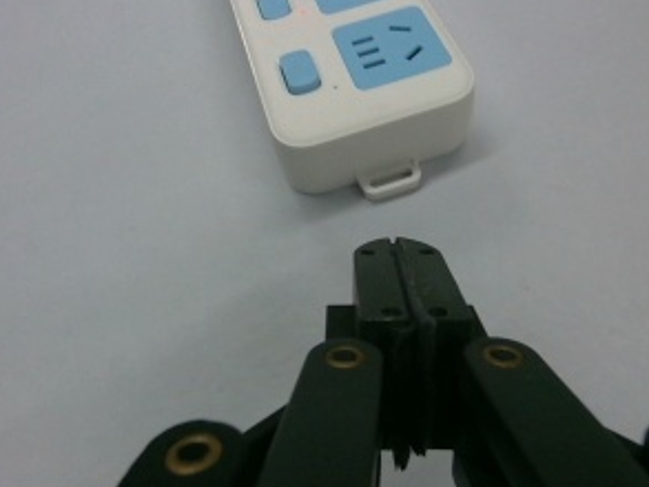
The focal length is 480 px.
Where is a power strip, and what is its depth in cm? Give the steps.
Position in the image: (359, 65)
Opposite edges: (262, 102), (454, 43)
Apparent size = √((454 - 262)² + (102 - 43)²) = 201 px
Actual size ≈ 7.0 cm
Depth = focal length × actual size / apparent size = 480 × 7.0 / 201 = 16.7 cm
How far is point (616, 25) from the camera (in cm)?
20.9
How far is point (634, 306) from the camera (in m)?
0.149
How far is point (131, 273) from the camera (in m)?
0.169
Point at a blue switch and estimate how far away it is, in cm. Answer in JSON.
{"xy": [297, 63], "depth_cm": 16.8}
